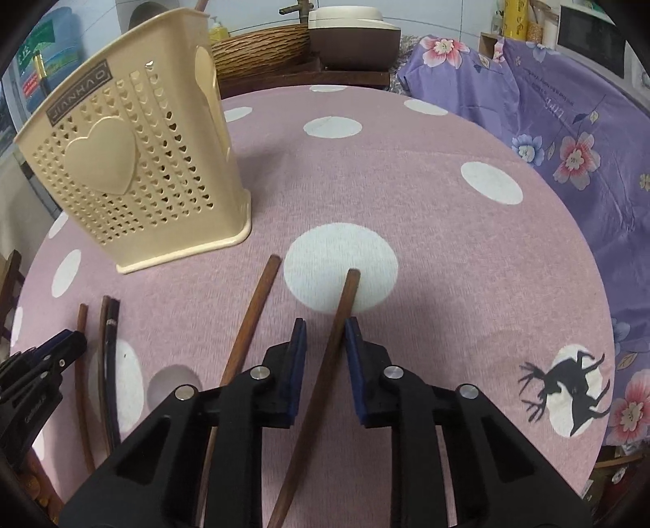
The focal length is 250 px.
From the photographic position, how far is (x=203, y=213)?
145 millimetres

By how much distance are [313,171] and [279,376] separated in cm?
18.3

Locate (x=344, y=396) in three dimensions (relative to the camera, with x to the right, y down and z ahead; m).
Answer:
(0.009, 0.066, 0.110)

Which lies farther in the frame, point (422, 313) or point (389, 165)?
point (389, 165)

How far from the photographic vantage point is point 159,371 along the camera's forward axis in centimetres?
11.7

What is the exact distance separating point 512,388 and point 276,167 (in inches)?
10.12

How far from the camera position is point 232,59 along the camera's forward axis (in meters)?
0.476

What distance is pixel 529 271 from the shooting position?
5.47 inches

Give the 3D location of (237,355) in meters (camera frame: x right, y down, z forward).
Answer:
(-0.047, 0.049, 0.119)

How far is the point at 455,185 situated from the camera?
19.6 centimetres

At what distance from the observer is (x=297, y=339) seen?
100 mm

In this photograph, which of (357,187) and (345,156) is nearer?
(357,187)

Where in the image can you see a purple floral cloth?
[568,121]

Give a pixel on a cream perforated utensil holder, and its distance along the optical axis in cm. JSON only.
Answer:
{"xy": [134, 170], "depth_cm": 10.2}

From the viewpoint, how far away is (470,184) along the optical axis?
0.645ft

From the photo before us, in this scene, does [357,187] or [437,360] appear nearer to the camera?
[437,360]

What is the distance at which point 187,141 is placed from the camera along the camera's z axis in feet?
0.335

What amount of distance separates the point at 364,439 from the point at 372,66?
689 mm

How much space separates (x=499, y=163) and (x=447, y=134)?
2.99 inches
